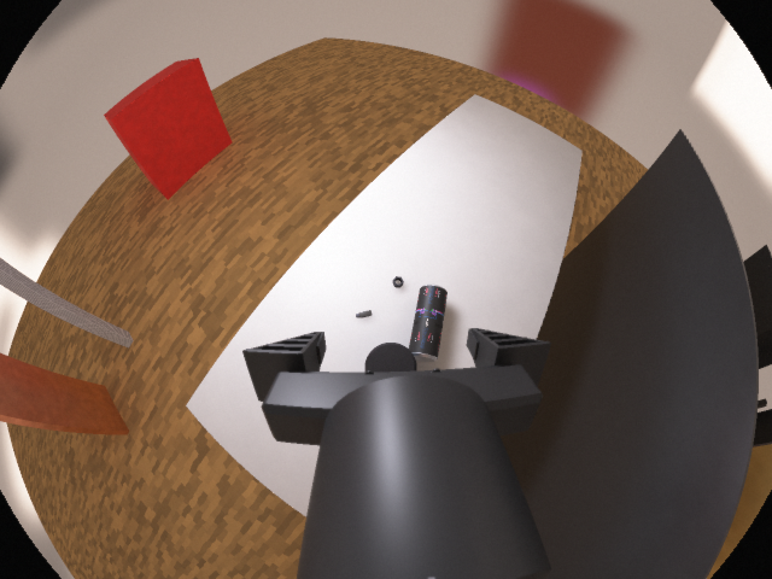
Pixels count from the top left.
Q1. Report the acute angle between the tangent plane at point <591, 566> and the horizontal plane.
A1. 90°.

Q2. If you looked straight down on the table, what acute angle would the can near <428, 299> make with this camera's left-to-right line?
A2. 78°.

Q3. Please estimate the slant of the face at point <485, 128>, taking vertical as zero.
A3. 90°.

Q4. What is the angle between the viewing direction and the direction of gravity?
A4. 24°.

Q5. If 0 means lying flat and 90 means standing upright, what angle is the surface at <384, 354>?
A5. 1°.

